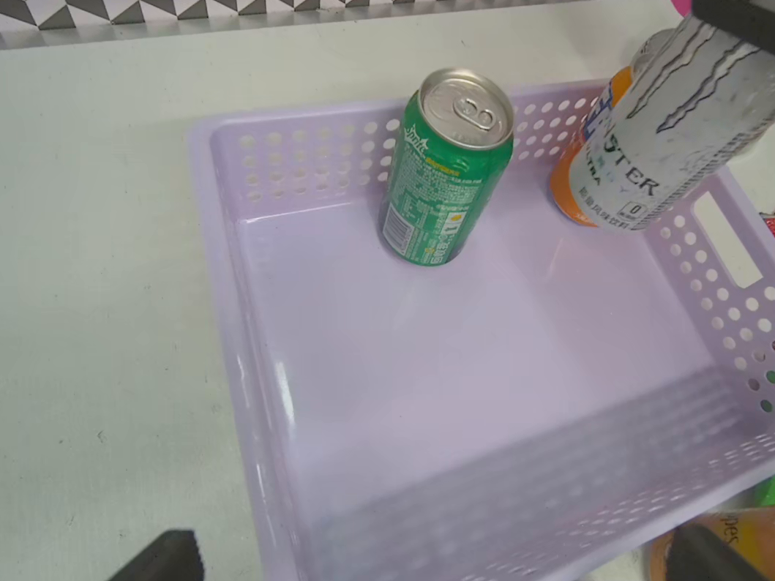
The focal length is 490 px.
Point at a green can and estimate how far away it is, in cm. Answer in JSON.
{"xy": [444, 167], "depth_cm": 26.4}
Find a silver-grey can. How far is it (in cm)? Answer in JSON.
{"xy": [678, 124], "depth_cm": 22.1}
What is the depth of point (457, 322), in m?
0.338
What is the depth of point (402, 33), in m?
0.461
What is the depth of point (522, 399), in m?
0.324
